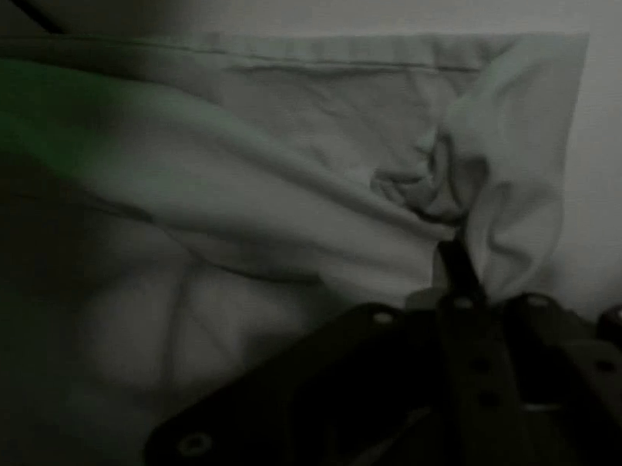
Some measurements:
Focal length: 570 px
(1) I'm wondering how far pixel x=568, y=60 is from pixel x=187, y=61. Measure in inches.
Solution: approximately 5.4 inches
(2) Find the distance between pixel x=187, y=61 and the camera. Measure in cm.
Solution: approximately 22.0 centimeters
